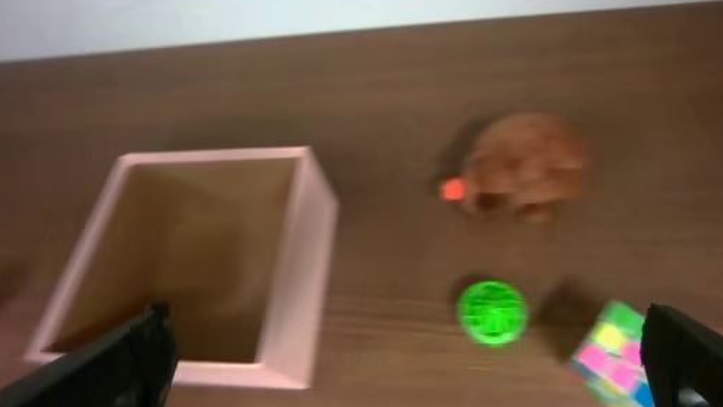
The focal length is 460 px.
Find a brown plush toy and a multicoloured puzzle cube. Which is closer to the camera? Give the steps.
Brown plush toy: at (524, 164), depth ≈ 39.7 cm
Multicoloured puzzle cube: at (606, 362), depth ≈ 32.1 cm
Depths: 32.1 < 39.7
Answer: multicoloured puzzle cube
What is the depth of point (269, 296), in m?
0.443
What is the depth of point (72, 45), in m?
0.709
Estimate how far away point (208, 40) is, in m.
0.695
